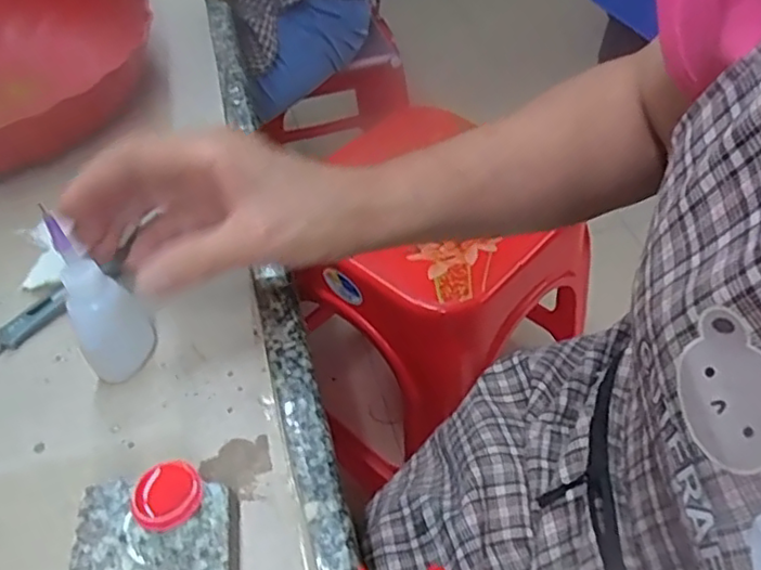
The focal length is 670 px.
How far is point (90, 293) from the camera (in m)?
0.291
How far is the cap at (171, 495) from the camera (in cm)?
26.5
